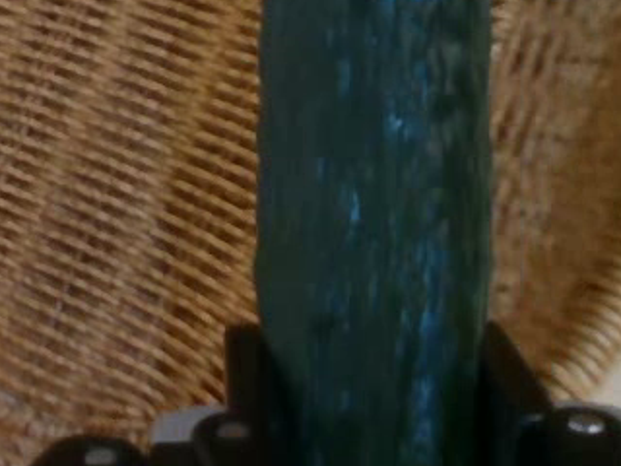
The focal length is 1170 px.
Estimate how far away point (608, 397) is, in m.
0.299
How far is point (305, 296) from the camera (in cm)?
15.7
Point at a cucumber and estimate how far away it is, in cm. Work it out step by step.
Location: (373, 257)
Edge pixels: (259, 147), (488, 147)
Span in the image = 488 - 259 = 229 px
Real span ≈ 3.1 cm
Distance = focal length × real span / span in the image = 1170 × 3.1 / 229 = 15.8 cm
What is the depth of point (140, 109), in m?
0.331
